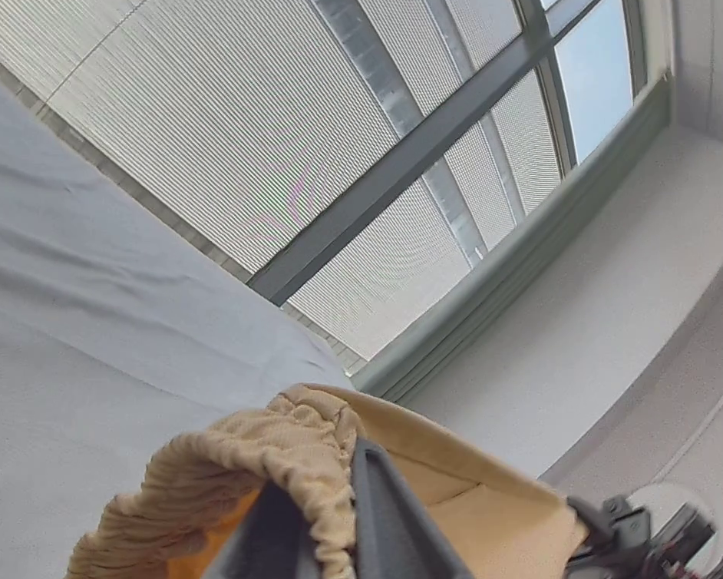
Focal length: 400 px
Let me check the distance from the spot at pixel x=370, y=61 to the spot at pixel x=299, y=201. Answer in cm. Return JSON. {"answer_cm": 58.3}
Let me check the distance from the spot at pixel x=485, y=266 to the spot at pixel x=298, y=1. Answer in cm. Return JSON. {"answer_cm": 145.2}
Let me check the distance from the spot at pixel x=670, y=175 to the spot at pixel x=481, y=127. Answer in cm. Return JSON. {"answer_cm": 150.9}
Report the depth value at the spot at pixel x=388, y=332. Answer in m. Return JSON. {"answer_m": 2.023}
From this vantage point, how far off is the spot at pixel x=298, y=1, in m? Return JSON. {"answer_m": 1.021}
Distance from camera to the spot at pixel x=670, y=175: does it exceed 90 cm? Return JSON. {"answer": true}
